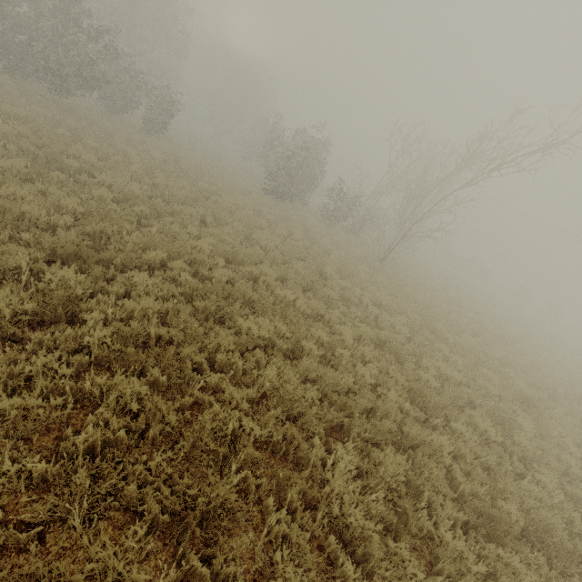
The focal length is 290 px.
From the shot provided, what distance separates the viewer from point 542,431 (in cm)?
885

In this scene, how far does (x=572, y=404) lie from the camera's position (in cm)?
1263

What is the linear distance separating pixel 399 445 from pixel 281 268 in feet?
20.5

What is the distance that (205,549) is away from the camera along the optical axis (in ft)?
10.1

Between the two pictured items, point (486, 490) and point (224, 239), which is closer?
point (486, 490)

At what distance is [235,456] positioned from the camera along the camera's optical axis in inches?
161

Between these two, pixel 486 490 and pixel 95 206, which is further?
pixel 95 206

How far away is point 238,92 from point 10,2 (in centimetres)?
3239

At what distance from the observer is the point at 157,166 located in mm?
15289

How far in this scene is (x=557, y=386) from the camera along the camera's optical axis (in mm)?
13438

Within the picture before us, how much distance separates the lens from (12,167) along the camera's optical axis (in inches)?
304

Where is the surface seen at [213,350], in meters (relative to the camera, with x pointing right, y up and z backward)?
(-1.44, -1.10, -5.38)

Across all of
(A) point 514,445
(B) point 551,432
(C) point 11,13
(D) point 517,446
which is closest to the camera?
(D) point 517,446

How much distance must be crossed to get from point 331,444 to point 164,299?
14.1 feet

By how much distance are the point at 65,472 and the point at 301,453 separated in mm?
2836

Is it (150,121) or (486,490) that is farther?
(150,121)

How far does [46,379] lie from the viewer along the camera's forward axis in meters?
3.66

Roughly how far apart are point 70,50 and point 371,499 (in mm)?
26220

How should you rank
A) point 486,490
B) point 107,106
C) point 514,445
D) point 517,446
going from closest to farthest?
point 486,490 → point 517,446 → point 514,445 → point 107,106

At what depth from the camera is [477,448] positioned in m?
6.21

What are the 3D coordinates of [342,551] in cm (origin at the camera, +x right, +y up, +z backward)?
(61, -309, -345)

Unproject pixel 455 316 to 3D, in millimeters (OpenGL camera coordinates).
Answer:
(9007, -1372, -15969)
